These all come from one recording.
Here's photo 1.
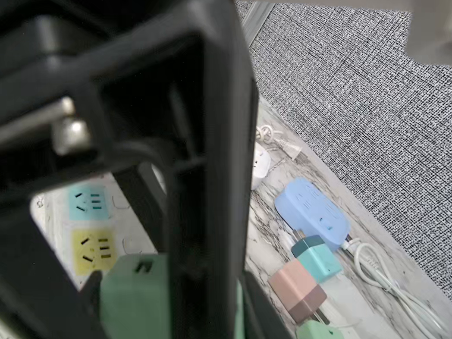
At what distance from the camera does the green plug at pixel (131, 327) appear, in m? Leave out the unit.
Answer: 0.080
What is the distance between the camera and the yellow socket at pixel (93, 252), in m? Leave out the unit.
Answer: 0.218
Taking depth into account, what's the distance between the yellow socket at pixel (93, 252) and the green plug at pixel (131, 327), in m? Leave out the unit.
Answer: 0.158
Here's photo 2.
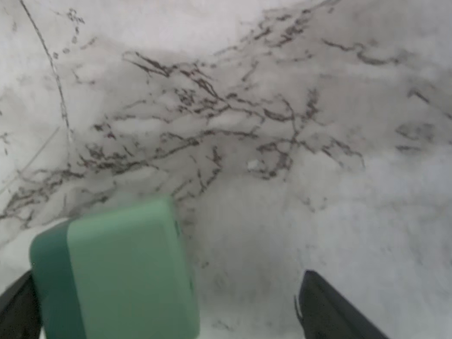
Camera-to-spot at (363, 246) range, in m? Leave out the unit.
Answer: 0.124
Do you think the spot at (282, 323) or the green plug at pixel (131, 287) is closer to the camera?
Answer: green plug at pixel (131, 287)
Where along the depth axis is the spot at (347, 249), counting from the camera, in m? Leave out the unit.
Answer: 0.123
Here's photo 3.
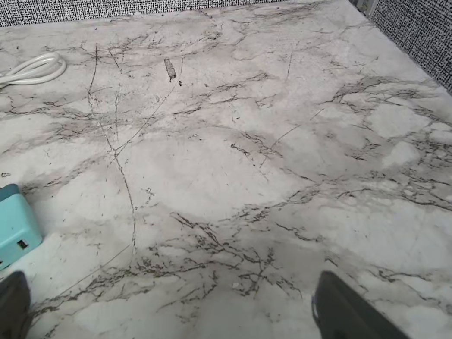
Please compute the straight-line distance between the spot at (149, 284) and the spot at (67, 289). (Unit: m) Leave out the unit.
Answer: 0.055
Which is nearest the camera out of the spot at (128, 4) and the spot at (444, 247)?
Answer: spot at (444, 247)
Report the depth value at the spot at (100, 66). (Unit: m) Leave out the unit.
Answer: 0.334
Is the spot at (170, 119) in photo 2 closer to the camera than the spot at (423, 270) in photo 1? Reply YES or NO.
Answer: YES.
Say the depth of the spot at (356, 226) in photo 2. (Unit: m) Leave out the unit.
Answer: 0.123
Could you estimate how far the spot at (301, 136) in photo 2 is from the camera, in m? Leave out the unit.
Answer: 0.119
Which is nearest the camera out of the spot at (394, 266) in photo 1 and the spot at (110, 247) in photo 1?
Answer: spot at (110, 247) in photo 1
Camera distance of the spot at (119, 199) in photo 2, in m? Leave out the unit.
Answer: 0.111
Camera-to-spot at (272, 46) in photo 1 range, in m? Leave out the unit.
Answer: 0.845
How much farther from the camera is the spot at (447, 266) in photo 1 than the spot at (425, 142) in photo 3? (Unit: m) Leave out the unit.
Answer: 0.310
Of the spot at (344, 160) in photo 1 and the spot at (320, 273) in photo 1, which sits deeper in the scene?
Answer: spot at (344, 160) in photo 1
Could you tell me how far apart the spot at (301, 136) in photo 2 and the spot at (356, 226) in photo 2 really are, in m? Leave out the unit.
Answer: 0.037
